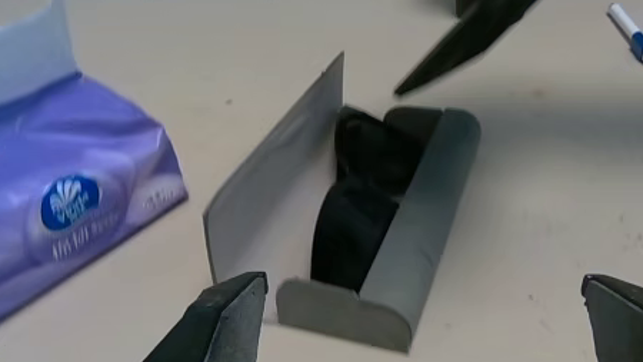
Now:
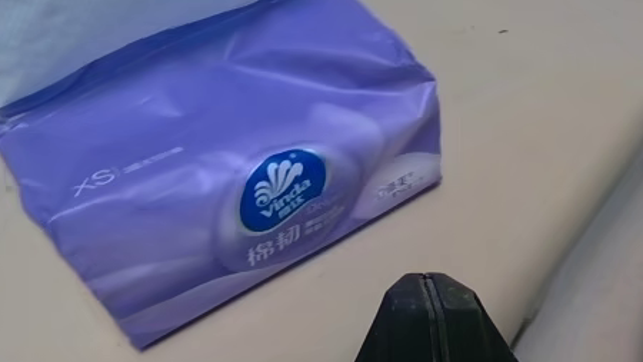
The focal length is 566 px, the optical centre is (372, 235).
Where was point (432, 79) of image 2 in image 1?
[160, 125]
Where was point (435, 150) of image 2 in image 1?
[177, 172]
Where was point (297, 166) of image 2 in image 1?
[77, 184]
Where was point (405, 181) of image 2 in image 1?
[159, 195]
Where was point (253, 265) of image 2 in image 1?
[57, 258]
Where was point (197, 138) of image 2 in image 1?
[4, 175]
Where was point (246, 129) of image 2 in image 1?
[38, 167]
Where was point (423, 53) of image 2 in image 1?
[173, 125]
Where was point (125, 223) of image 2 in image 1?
out of view
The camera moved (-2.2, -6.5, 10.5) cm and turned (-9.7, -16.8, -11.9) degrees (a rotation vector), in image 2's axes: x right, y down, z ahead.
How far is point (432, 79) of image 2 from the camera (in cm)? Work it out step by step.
Same point in image 1: (160, 125)
Lens distortion: small
With the camera's turn undone = (160, 125) rotated by (9.7, 16.8, 11.9) degrees = (365, 6)
Disparity in y = 6 - 79 = -73 px
Pixels from centre = 6 - 235 = -229 px
Depth = (focal length * move down - pixels from centre * move ahead) / disparity = (566 * (-6.5) - (-229) * 10.5) / (-73) = (-3679 - (-2404.5)) / (-73) = -1274.5 / (-73) = 17.5 cm
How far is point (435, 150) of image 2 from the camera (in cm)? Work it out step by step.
Same point in image 1: (177, 172)
Lens distortion: small
With the camera's turn undone = (177, 172) rotated by (9.7, 16.8, 11.9) degrees = (372, 56)
Disparity in y = 56 - 150 = -94 px
Pixels from centre = 56 - 235 = -179 px
Depth = (focal length * move down - pixels from centre * move ahead) / disparity = (566 * (-6.5) - (-179) * 10.5) / (-94) = (-3679 - (-1879.5)) / (-94) = -1799.5 / (-94) = 19.1 cm
